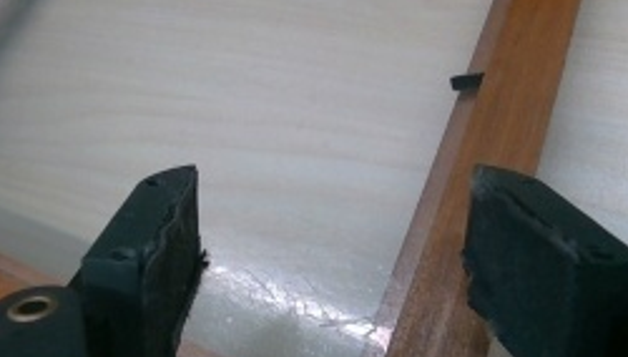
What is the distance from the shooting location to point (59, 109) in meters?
0.225

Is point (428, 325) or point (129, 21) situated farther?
point (129, 21)

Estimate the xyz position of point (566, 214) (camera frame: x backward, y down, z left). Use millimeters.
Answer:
(-81, 5, -36)

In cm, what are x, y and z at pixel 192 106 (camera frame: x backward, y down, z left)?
(-20.4, -2.7, 4.6)

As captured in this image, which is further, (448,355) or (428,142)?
(428,142)

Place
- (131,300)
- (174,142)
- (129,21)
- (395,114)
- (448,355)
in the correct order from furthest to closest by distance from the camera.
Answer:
(129,21) > (174,142) > (395,114) > (448,355) > (131,300)

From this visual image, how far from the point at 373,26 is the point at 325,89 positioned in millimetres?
29

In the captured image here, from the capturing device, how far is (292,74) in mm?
197

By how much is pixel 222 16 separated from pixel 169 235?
16.2 centimetres

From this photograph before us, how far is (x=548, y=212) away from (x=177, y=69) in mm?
168

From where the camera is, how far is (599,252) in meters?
0.072

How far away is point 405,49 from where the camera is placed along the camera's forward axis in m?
0.188

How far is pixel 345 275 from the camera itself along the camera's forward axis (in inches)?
6.35

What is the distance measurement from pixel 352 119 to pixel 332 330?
68 millimetres

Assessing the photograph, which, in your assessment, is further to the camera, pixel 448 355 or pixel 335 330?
pixel 335 330

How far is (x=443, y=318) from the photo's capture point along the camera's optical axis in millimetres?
108

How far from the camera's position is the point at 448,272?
10.6 cm

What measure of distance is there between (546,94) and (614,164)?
0.122 ft

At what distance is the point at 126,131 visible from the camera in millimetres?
209

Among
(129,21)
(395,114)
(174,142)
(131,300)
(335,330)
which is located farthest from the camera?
(129,21)

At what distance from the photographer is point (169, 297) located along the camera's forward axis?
7.7 centimetres

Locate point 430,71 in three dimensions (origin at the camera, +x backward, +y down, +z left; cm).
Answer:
(-18.1, -3.5, -3.8)
